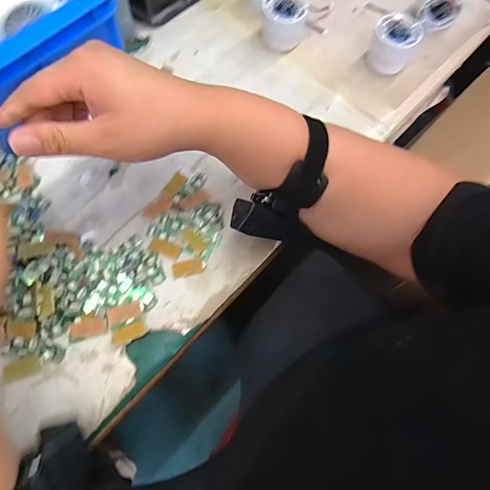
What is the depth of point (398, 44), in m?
0.459
